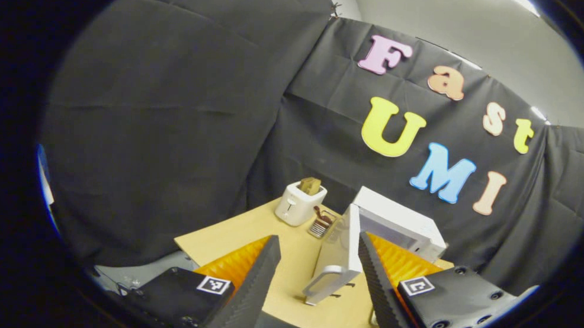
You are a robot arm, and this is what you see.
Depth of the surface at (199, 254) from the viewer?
The surface at (199, 254) has a depth from the camera of 48.1 cm.
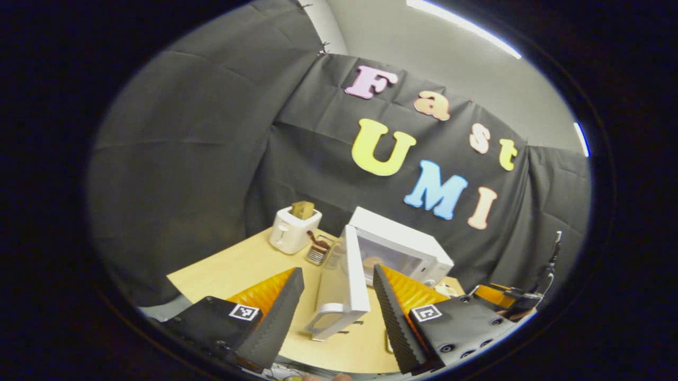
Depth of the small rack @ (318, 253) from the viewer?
The small rack @ (318, 253) has a depth from the camera of 64.9 cm.
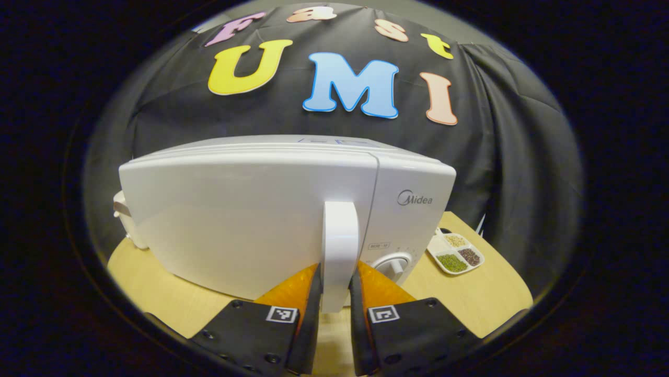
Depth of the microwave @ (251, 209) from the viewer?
The microwave @ (251, 209) has a depth from the camera of 12.1 cm.
